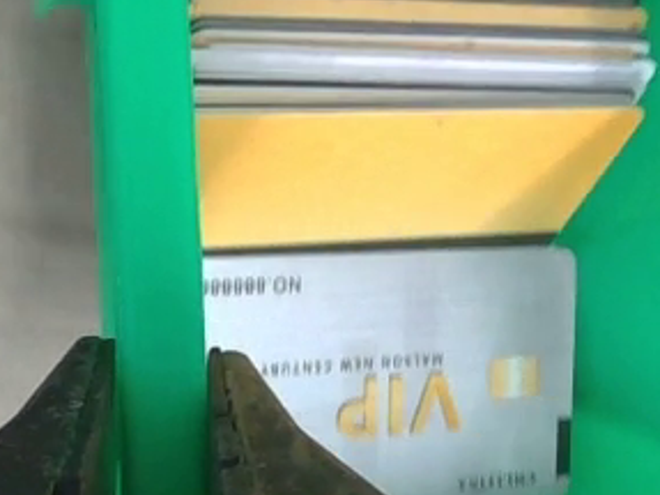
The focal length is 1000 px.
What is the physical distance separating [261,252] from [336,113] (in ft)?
0.119

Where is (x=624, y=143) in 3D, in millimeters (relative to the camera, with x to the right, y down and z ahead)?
(55, -20, 200)

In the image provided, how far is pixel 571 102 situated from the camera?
187 mm

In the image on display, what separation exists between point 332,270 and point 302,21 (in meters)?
0.054

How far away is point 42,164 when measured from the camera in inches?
8.52

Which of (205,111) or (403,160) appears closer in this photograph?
(205,111)

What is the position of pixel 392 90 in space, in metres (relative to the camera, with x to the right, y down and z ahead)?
(0.010, -0.027, 0.174)

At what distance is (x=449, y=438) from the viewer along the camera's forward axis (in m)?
0.220

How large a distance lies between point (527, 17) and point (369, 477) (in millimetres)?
100

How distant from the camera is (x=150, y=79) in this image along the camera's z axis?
117 mm

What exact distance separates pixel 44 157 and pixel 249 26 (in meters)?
0.075

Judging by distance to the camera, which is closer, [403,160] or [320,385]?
[403,160]

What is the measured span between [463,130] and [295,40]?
35 millimetres

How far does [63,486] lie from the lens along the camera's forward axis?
8.5 centimetres

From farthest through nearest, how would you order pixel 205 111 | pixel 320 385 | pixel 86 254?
pixel 86 254 > pixel 320 385 > pixel 205 111

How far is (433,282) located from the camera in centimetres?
20.7

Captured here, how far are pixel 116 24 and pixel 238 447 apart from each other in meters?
0.052

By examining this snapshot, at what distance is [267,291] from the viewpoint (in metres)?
0.195

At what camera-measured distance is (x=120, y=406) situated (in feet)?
0.399

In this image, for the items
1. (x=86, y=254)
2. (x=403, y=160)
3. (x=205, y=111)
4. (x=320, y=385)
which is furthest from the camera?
(x=86, y=254)

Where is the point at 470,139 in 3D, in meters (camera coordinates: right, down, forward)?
(0.024, -0.019, 0.184)

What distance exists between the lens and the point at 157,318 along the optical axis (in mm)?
120
